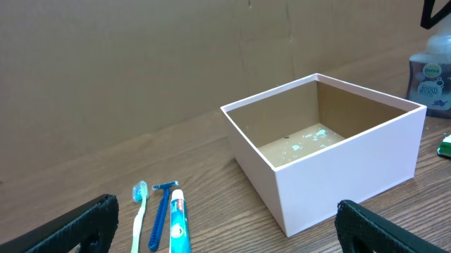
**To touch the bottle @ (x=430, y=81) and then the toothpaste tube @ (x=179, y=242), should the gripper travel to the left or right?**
left

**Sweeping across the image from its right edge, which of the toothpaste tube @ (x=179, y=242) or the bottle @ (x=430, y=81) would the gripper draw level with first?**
the bottle

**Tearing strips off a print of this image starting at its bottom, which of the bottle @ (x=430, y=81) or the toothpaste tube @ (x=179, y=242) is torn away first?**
the toothpaste tube

